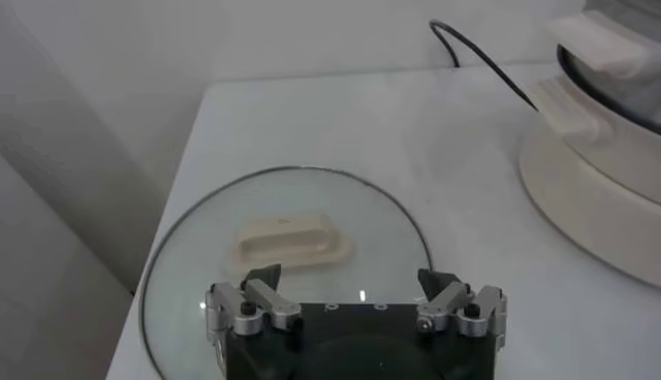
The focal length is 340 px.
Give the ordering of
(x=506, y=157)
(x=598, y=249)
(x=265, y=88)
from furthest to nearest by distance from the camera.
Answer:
(x=265, y=88)
(x=506, y=157)
(x=598, y=249)

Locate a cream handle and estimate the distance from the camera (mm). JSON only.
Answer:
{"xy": [290, 238], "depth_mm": 298}

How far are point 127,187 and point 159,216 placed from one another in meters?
0.104

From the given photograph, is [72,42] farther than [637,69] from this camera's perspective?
Yes

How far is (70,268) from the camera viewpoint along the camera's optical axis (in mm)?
604

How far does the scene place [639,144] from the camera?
0.249 meters

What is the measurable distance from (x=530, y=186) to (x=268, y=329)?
0.345 meters

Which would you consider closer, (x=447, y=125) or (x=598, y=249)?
(x=598, y=249)

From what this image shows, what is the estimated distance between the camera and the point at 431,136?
46.6cm

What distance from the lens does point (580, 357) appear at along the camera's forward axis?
0.267 meters

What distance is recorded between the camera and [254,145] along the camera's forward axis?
0.464m

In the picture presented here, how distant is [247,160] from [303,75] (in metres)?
0.227

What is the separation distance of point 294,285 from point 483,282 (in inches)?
6.93

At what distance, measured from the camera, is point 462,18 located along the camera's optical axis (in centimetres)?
55.0

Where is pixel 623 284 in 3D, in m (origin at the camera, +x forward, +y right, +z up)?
(0.308, 0.267, -0.085)

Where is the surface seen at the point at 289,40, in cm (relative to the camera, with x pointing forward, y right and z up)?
(54.6, -6.9, 24.3)

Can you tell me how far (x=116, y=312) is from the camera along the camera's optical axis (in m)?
0.721

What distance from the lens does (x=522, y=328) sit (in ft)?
0.934
